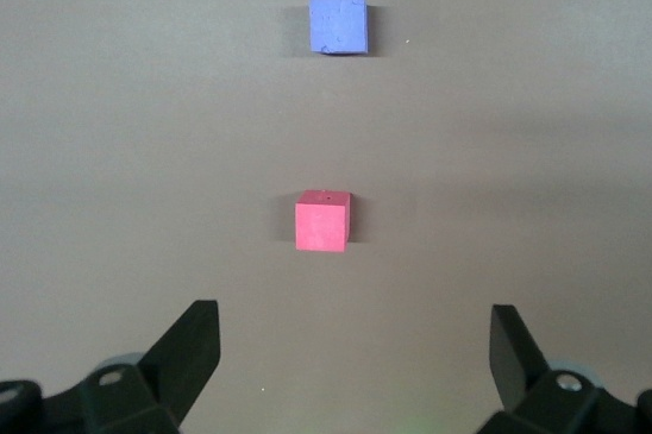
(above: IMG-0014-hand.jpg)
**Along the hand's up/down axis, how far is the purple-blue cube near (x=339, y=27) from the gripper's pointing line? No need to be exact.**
17 cm up

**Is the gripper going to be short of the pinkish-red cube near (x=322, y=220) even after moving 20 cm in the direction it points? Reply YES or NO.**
YES

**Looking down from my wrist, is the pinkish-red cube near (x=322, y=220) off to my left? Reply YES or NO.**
YES

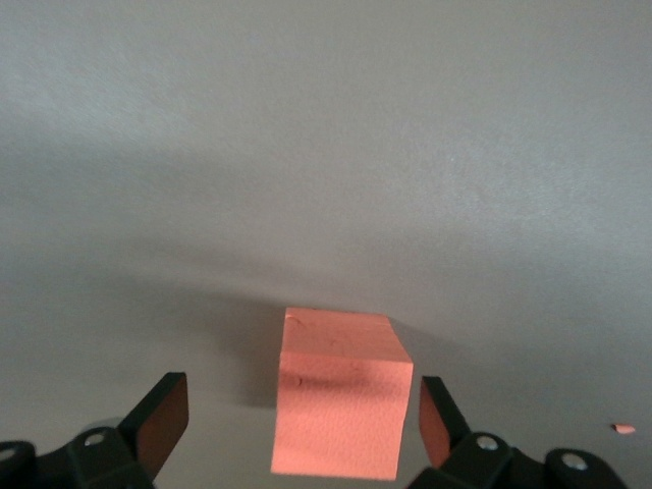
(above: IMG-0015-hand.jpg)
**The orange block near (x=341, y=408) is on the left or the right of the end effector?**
Right

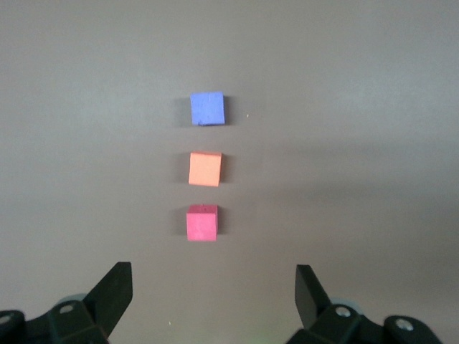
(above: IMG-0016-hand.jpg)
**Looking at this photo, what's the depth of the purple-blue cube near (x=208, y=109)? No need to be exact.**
About 53 cm

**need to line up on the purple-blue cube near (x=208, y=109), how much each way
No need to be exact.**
3 cm to the left and 15 cm up

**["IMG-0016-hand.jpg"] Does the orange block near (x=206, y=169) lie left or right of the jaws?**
Left

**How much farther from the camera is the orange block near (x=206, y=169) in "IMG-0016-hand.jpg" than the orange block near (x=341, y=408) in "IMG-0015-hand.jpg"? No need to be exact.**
39 cm

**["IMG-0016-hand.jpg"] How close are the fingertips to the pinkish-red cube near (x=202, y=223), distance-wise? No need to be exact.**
About 41 cm

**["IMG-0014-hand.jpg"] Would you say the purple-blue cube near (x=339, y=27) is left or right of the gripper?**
Left

